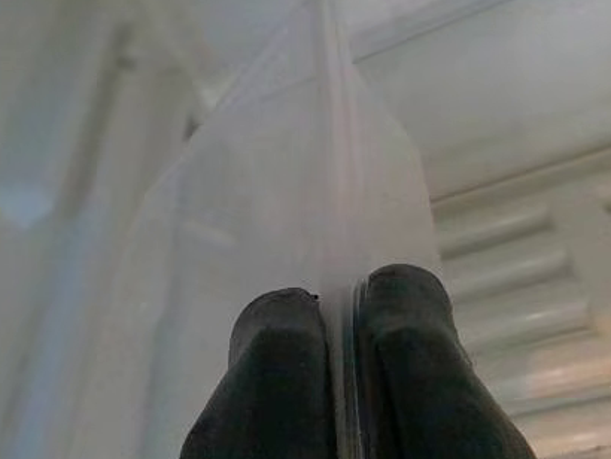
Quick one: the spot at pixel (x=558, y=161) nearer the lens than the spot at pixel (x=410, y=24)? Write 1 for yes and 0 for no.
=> 0
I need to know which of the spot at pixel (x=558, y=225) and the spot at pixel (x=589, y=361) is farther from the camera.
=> spot at pixel (x=558, y=225)
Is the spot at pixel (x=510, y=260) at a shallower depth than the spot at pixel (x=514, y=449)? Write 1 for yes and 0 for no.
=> 0
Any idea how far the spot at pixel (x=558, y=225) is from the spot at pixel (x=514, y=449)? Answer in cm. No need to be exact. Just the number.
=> 30
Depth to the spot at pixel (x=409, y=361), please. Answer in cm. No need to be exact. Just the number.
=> 7
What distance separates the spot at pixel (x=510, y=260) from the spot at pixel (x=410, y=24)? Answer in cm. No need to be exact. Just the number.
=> 14
